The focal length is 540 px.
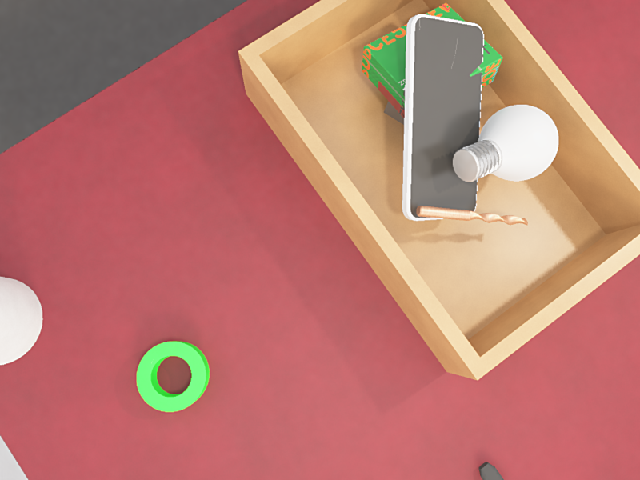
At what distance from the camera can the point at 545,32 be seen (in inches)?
20.15

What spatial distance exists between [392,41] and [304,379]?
0.285 m

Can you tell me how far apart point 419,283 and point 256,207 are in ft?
0.529

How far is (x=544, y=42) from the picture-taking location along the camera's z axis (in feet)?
1.674

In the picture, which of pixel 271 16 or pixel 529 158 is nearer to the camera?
pixel 529 158

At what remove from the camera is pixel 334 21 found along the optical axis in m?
0.441

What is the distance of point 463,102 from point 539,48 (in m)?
0.076

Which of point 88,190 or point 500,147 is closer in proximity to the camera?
point 500,147

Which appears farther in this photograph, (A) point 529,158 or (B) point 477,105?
(B) point 477,105

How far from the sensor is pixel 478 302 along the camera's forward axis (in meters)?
0.463

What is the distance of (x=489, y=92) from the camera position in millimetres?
495

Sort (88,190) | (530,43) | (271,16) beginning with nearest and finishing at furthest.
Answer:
(530,43)
(88,190)
(271,16)

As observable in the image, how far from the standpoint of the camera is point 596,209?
47.0 cm

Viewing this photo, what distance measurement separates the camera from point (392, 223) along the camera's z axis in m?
0.470

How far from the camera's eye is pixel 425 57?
39.5 centimetres

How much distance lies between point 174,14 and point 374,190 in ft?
1.708

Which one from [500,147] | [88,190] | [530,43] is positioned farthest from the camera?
[88,190]

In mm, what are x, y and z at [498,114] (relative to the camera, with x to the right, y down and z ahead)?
(136, -96, 412)

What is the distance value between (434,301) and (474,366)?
0.175ft

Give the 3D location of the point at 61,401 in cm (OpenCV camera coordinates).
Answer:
(-20.8, 13.0, 43.4)

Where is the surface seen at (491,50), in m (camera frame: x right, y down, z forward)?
(0.136, -0.150, 0.429)

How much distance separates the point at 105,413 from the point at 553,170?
436mm

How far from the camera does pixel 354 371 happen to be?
17.74 inches
